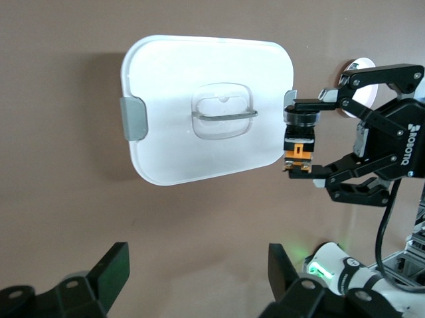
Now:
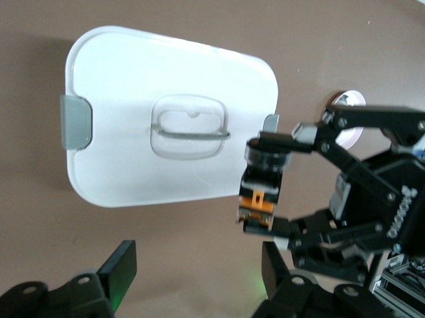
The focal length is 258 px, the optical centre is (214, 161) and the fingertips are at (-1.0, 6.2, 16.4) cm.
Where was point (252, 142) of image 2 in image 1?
[289, 108]
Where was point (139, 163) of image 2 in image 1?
[185, 146]
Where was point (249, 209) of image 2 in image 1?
[292, 159]
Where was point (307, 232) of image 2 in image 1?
[339, 171]
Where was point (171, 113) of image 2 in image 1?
[206, 101]
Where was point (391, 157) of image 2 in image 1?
[397, 103]
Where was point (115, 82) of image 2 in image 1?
[160, 81]
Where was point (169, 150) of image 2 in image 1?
[207, 132]
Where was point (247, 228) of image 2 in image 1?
[292, 175]
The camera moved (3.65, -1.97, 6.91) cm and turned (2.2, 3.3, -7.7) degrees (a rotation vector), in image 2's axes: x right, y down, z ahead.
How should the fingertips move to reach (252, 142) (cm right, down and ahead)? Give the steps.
Match in image 1: (289, 108)
Lens distortion: small
Corrected for the turn = (289, 108) rotated by (-2.2, -3.3, 7.7) degrees = (278, 128)
Parallax in x = 278 - 252 = 26 px
Pixels from centre = 278 - 214 = 64 px
Depth = (focal length * move right - pixels from centre * move ahead) / parallax = (258 * 3.65 - 64 * 6.91) / 26 = (941.7 - 442.24) / 26 = 499.46 / 26 = 19.2 cm
Right of the camera = (x - centre x) * depth / focal length = (252 - 214) * 19.2 / 258 = 2.8 cm
Down from the camera = (y - centre y) * depth / focal length = (142 - 161) * 19.2 / 258 = -1.4 cm
From the fingertips = (right, down, depth) - fingertips = (2.8, -1.4, 19.2) - (-1.0, 6.2, 16.4) = (3.8, -7.6, 2.8) cm
Between the fingers? no
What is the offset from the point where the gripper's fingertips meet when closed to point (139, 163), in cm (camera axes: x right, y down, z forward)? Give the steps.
Match in image 1: (185, 146)
Lens distortion: small
Corrected for the turn = (185, 146) rotated by (-2.2, -3.3, 7.7) degrees = (172, 151)
Parallax in x = 172 - 139 = 33 px
Pixels from centre = 172 - 214 = -42 px
Depth = (focal length * move right - pixels from centre * move ahead) / parallax = (258 * 3.65 - (-42) * 6.91) / 33 = (941.7 - (-290.22)) / 33 = 1231.92 / 33 = 37.3 cm
Right of the camera = (x - centre x) * depth / focal length = (139 - 214) * 37.3 / 258 = -10.8 cm
Down from the camera = (y - centre y) * depth / focal length = (163 - 161) * 37.3 / 258 = 0.3 cm
From the fingertips = (right, down, depth) - fingertips = (-10.8, 0.3, 37.3) - (-1.0, 6.2, 16.4) = (-9.8, -5.9, 20.9) cm
Between the fingers? no
